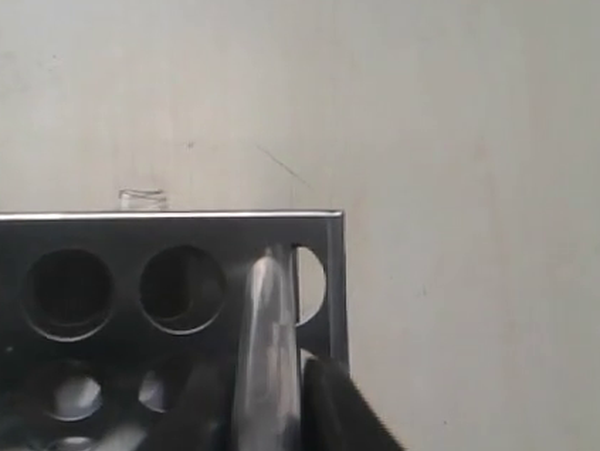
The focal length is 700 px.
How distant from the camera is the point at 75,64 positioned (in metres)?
0.249

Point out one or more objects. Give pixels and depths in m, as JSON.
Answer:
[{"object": "rack", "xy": [3, 233], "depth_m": 0.158}]

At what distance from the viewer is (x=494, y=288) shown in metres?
0.292

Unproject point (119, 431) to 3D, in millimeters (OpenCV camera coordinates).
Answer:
(-42, 48, 162)

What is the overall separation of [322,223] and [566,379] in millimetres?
169

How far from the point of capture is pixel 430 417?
27.9 cm

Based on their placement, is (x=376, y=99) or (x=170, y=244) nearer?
(x=170, y=244)

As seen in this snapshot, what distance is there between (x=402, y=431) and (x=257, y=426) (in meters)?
0.191

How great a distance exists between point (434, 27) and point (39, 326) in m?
0.207

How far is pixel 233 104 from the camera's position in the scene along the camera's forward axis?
26.5 centimetres

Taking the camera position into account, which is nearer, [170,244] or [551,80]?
[170,244]

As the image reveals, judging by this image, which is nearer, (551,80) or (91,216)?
(91,216)

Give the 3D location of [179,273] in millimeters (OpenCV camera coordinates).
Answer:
(-30, 12, 174)

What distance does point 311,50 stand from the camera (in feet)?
0.908

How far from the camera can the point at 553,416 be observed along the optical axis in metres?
0.295

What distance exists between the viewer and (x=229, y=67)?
266 millimetres

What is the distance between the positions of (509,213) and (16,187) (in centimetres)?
19.5

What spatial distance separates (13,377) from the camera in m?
0.156
